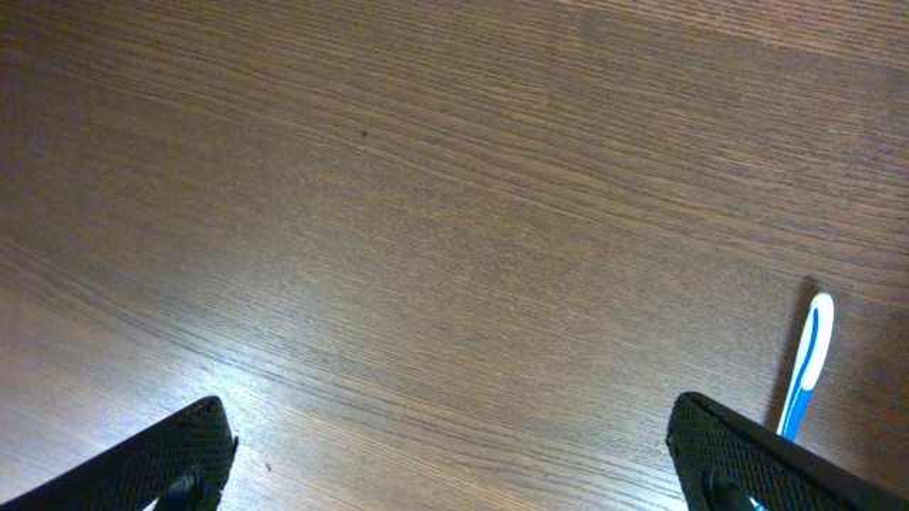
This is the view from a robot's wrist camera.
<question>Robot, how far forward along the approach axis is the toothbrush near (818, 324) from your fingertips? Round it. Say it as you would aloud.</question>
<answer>twelve centimetres</answer>
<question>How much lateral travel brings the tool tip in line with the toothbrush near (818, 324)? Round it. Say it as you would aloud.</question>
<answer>eighteen centimetres to the right</answer>
